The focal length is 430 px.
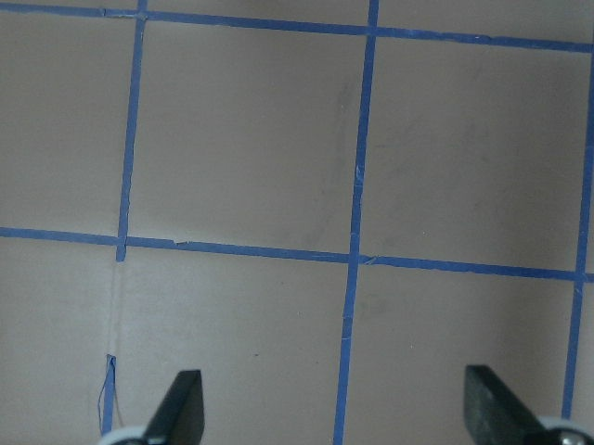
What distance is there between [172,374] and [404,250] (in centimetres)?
27.9

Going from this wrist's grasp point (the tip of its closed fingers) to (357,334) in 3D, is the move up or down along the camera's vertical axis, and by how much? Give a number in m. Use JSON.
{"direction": "down", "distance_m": 0.060}

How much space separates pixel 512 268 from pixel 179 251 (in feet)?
1.150

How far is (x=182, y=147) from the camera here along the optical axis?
454 millimetres

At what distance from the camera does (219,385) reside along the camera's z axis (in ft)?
1.506

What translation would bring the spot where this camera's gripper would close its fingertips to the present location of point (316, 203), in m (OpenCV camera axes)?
(0.006, -0.078, 0.293)

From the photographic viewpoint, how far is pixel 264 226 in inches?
17.90

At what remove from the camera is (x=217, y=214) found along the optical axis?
45.5 cm

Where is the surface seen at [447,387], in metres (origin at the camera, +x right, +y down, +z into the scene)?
(0.157, 0.174, 0.456)

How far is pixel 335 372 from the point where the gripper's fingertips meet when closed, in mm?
315

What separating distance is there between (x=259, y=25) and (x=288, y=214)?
0.200 metres

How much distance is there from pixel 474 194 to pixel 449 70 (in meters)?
0.131

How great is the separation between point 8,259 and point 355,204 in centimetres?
37.4

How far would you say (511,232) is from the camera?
451 millimetres

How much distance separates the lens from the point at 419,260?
1.486ft

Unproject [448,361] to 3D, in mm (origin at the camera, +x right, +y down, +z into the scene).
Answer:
(158, 146, 455)

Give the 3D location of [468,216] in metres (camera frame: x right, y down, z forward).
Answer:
(0.177, -0.006, 0.451)

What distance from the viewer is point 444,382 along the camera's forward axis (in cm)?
45.6

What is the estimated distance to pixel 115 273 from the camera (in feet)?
1.503

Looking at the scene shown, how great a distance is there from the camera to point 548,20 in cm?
44.6

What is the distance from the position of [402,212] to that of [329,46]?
18.9 cm

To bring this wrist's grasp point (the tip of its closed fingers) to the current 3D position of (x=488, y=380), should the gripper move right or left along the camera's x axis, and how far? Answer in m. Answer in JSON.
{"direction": "right", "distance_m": 0.046}
